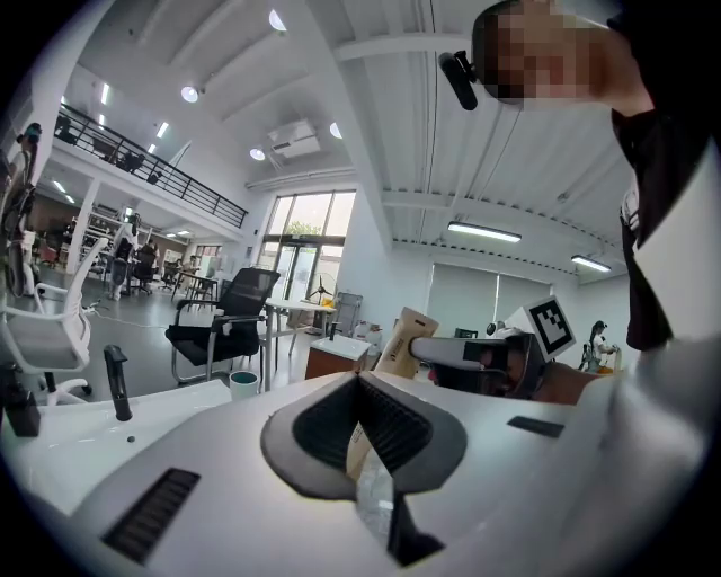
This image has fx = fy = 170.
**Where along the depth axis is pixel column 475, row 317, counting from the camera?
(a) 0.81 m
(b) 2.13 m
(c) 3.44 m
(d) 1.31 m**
c

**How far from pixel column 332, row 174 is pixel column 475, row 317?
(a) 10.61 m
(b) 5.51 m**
b

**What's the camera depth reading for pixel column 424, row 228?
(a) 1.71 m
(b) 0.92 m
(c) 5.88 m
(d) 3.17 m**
d

